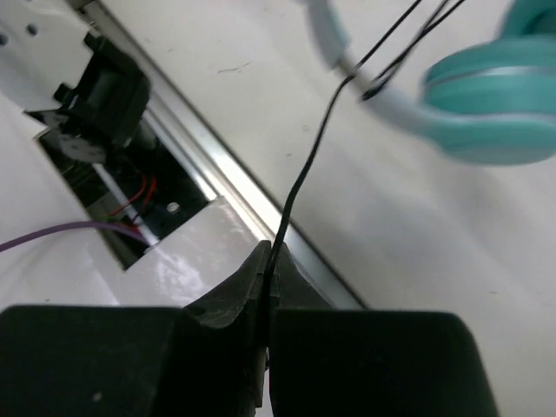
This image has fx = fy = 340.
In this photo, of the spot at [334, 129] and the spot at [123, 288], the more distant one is the spot at [334, 129].
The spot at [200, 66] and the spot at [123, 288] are 0.282 meters apart.
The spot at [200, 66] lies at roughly 0.432 meters from the camera.
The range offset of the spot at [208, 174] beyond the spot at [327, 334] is 0.354 meters.
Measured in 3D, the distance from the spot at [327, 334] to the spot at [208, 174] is 0.369 meters.
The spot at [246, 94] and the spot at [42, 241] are 0.282 meters apart.
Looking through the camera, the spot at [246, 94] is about 0.418 meters away.
